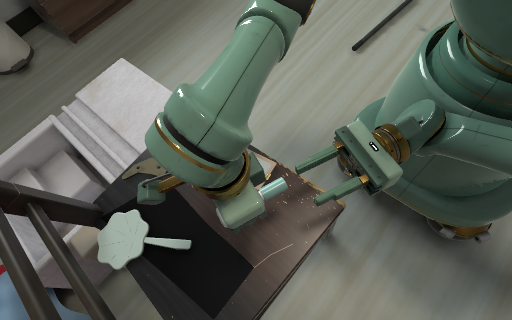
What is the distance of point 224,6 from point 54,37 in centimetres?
110.2

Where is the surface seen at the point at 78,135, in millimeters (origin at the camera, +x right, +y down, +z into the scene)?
(-620, -86, 956)

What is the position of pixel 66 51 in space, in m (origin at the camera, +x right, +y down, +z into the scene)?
(-1.141, -0.653, 1.649)

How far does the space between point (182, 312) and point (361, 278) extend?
619 millimetres

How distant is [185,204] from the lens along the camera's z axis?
0.58 m

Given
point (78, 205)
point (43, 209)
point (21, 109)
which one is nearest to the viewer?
point (43, 209)

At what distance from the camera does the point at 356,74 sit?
1.25m

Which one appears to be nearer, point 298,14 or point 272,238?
point 298,14

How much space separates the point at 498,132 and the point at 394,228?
0.65 metres

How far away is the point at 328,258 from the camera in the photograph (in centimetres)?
91.8

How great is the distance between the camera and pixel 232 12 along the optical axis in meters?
1.59

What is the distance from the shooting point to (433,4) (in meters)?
1.39

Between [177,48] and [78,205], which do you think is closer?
[78,205]

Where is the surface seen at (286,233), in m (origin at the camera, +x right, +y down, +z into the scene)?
(0.058, 0.140, 0.522)

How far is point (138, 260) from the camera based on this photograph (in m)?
0.54

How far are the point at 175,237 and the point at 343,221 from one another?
2.068ft

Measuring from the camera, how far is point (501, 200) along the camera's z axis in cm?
68.2

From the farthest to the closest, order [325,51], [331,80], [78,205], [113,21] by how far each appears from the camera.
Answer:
[113,21] → [325,51] → [331,80] → [78,205]

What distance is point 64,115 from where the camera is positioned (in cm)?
101.1

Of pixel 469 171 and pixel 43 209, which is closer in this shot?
pixel 43 209

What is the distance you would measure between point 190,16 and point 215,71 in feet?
5.29

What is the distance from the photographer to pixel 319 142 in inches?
44.16

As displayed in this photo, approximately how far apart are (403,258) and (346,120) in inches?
22.07
